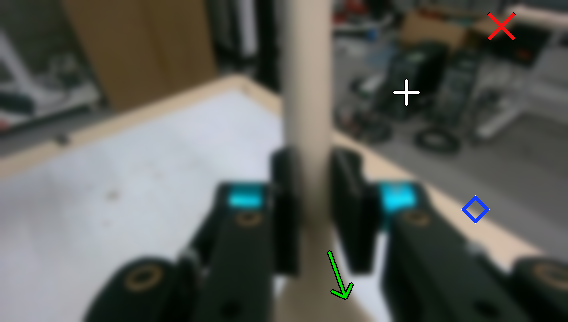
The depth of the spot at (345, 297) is 12.0 cm.
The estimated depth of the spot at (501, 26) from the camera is 207.3 cm.
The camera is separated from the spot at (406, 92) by 157.3 cm.
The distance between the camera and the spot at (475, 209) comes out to 122.2 cm.
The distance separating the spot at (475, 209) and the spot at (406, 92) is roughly 69.6 cm.
